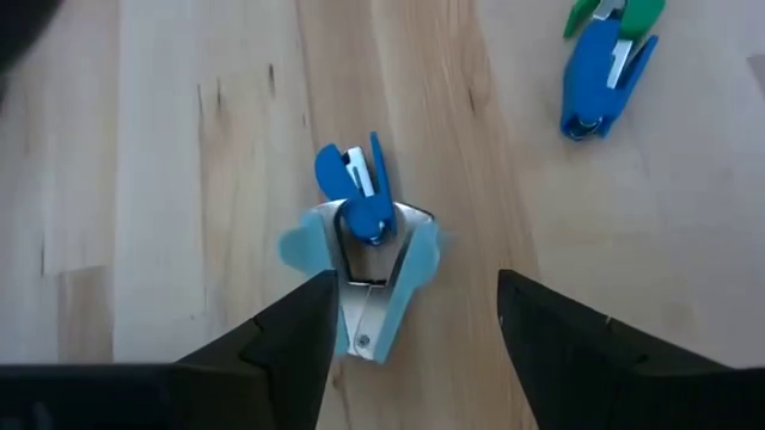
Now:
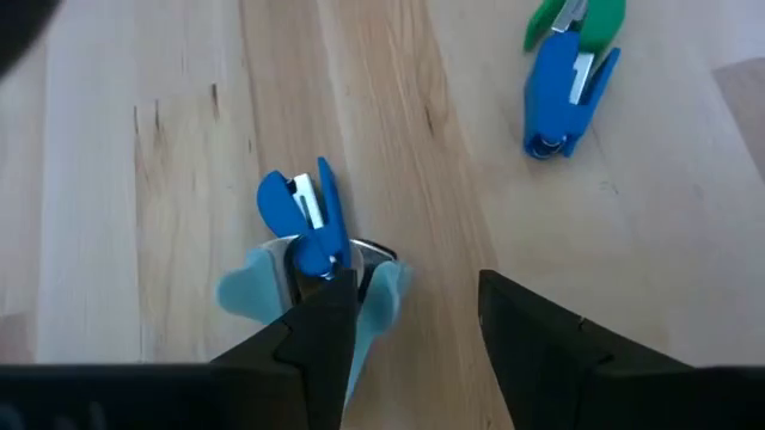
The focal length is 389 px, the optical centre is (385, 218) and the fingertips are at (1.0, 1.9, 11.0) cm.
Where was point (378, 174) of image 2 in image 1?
[422, 149]
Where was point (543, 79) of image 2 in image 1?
[582, 64]
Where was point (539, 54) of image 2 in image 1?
[580, 40]
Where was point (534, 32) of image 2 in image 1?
[576, 20]
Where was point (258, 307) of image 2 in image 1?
[309, 262]
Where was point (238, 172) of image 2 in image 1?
[292, 141]
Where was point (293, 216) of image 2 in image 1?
[347, 185]
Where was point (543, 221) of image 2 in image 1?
[576, 196]
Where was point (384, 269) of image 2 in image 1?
[424, 227]
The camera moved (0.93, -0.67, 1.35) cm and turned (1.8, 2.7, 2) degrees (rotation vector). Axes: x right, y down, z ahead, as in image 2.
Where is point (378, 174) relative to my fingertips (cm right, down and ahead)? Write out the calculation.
Same point in image 1: (422, 149)
Lens distortion: small
Without the rotation = (422, 149) rotated by (-1.8, -2.7, -2) degrees = (401, 161)
Parallax in x = 401 - 378 = 23 px
Pixels from centre = 401 - 385 = 16 px
Depth = (focal length * move right - pixels from centre * move ahead) / parallax = (389 * 0.93 - 16 * 1.35) / 23 = (361.77 - 21.6) / 23 = 340.17 / 23 = 14.8 cm
Right of the camera = (x - centre x) * depth / focal length = (378 - 385) * 14.8 / 389 = -0.3 cm
Down from the camera = (y - centre y) * depth / focal length = (174 - 218) * 14.8 / 389 = -1.7 cm
From the fingertips = (right, down, depth) - fingertips = (-0.3, -1.7, 14.8) - (1.0, 1.9, 11.0) = (-1.3, -3.6, 3.8) cm
Between the fingers? no
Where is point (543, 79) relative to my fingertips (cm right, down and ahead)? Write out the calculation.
Same point in image 1: (582, 64)
Lens distortion: small
Without the rotation = (582, 64) rotated by (-1.8, -2.7, -2) degrees = (552, 75)
Parallax in x = 552 - 543 = 9 px, too small to triangulate
Estimated depth ~ 12.4 cm
Right of the camera = (x - centre x) * depth / focal length = (543 - 385) * 12.4 / 389 = 5.0 cm
Down from the camera = (y - centre y) * depth / focal length = (79 - 218) * 12.4 / 389 = -4.4 cm
From the fingertips = (right, down, depth) - fingertips = (5.0, -4.4, 12.4) - (1.0, 1.9, 11.0) = (4.0, -6.3, 1.4) cm
Between the fingers? no
